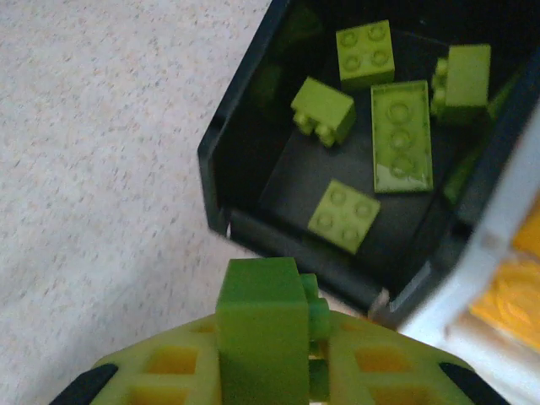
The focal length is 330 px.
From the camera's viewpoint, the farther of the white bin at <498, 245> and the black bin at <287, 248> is the black bin.
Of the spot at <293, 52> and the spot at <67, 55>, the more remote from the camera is the spot at <67, 55>.
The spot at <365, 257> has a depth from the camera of 20.1 cm.
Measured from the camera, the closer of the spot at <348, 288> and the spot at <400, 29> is the spot at <348, 288>.
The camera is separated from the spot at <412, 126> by 19.3 cm.
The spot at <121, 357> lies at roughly 6.5 cm from the camera.
